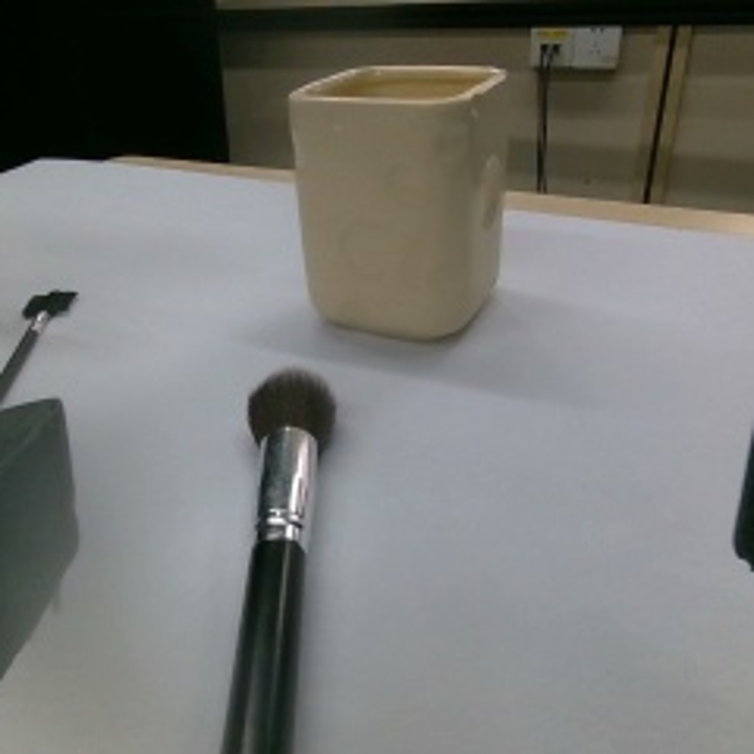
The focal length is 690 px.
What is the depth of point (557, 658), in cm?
17.7
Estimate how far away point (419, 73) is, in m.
0.328
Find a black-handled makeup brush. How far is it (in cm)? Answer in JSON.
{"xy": [293, 409], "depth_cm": 24.4}
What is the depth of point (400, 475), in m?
0.243
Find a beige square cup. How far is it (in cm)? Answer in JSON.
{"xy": [400, 136], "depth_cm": 26.7}
